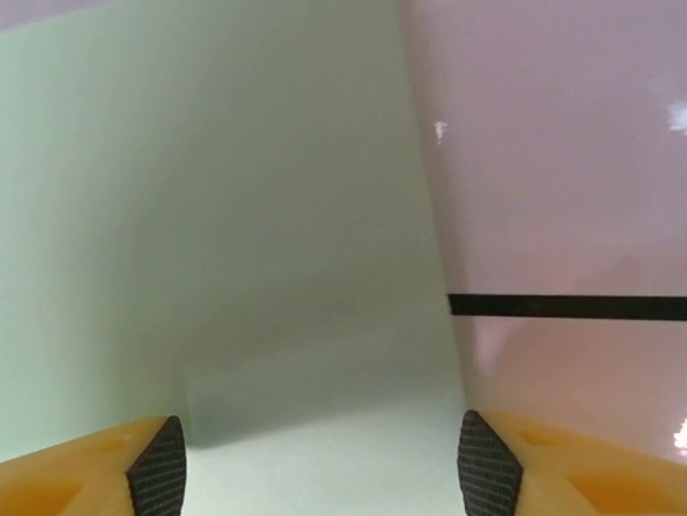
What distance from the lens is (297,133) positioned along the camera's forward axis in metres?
0.092

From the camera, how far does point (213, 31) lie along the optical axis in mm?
88

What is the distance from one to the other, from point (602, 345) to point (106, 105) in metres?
0.094

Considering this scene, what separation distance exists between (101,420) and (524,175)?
97mm

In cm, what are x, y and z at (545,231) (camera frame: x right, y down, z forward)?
(3.2, -0.4, 8.9)

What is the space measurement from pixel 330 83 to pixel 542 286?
1.91 inches

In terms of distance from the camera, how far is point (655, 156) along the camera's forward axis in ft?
0.266

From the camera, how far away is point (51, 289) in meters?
0.105

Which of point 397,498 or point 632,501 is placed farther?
point 397,498

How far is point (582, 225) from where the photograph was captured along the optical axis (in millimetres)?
87

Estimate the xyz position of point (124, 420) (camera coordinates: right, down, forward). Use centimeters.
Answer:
(-4.6, 3.4, 11.3)

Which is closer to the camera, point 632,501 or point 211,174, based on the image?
point 632,501

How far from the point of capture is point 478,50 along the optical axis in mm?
84

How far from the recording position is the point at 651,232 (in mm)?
84

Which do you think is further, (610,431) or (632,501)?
(610,431)

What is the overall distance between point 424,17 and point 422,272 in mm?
42

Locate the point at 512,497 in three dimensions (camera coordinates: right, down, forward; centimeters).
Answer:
(2.2, 3.1, 7.2)

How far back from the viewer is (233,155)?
3.69 inches

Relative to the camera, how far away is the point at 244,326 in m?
0.103

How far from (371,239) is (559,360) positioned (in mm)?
38

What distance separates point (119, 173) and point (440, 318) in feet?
0.208
